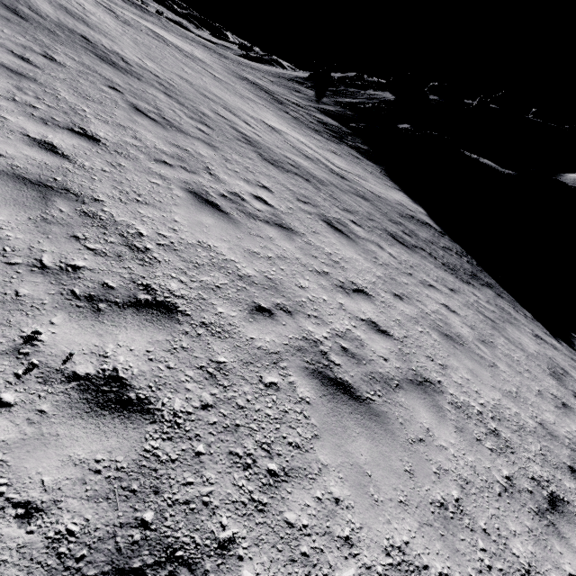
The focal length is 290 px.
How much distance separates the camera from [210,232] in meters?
4.75

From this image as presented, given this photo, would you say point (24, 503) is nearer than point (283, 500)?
Yes

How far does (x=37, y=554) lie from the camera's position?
150 centimetres

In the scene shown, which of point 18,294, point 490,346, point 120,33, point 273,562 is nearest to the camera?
point 273,562

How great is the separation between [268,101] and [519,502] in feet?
92.8

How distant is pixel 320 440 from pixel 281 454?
491 mm

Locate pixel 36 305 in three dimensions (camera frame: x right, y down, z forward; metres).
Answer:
(-2.14, 0.15, 2.46)

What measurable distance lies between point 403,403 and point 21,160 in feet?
19.6

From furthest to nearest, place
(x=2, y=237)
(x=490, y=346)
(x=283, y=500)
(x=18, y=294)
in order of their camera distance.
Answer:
(x=490, y=346)
(x=2, y=237)
(x=18, y=294)
(x=283, y=500)

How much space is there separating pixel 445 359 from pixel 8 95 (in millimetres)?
8973

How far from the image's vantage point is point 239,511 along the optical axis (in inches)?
81.8

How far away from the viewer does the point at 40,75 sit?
19.9ft

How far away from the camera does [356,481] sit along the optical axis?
8.92 feet

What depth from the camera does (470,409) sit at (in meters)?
4.68

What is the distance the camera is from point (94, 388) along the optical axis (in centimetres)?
220

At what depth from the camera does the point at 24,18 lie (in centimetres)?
833

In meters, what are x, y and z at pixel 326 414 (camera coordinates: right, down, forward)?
(0.42, 1.37, 3.13)

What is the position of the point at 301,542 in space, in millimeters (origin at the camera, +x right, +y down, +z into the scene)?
(96, 1876, 2125)

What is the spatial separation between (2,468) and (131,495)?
734 millimetres

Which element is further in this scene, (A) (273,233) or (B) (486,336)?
(B) (486,336)

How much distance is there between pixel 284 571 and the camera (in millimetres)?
1954

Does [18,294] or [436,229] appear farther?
[436,229]

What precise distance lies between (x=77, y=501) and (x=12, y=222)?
110 inches
